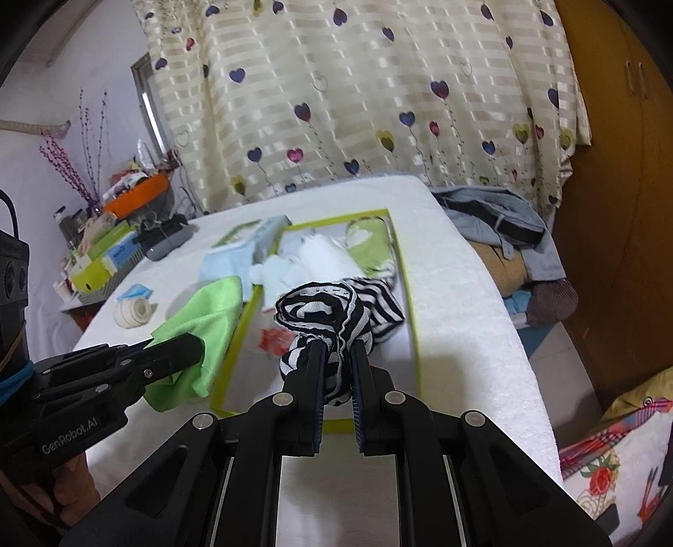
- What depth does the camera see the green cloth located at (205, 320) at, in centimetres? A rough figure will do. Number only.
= 14
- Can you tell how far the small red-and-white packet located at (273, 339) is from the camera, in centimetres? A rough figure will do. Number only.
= 20
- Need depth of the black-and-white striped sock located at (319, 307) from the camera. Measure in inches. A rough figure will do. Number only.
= 5
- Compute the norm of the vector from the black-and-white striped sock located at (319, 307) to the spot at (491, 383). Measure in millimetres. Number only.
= 142
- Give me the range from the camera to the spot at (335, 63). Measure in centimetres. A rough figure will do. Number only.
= 55
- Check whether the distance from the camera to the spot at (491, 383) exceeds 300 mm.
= no
